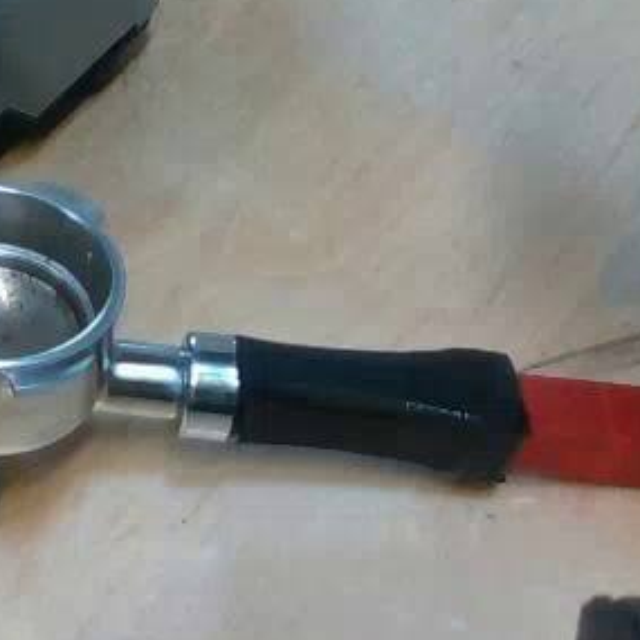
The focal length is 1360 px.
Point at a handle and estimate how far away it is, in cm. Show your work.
Position in the image: (445, 412)
Endpoints: (240, 403), (527, 419)
Span in the image = √((527 - 240)² + (419 - 403)²) = 287 px
Physical span ≈ 6.8 cm
Distance = focal length · physical span / span in the image = 1360 · 6.8 / 287 = 32.2 cm
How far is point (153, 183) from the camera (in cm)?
41.5
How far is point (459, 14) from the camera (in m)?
0.47
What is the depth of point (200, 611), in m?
0.32
